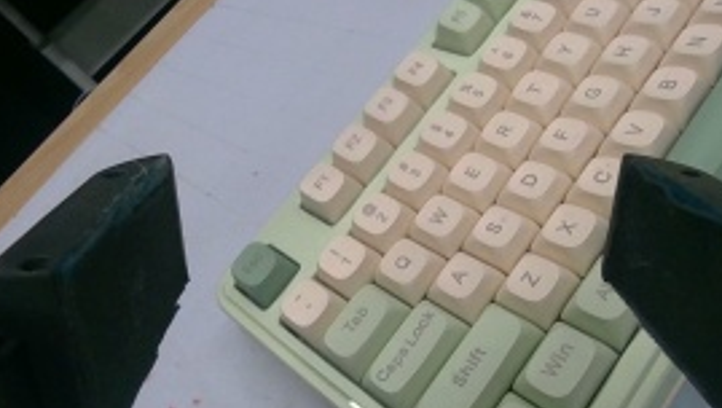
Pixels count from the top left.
Input: The keyboard at (548, 213) — depth? Answer in a sentence.
Output: The depth is 0.175 m.
Input: Which one is less deep in the scene, pixel (374, 4) or pixel (318, 291)? Answer in a sentence.
Output: Pretty sure it's pixel (318, 291).
Input: How far from pixel (374, 138) is the keyboard at (548, 213)? Tell me briefly.
Output: Roughly 0.069 m.
Input: Next, the distance between pixel (374, 4) and pixel (339, 30). Tell me briefly.
Output: Looks like 0.025 m.
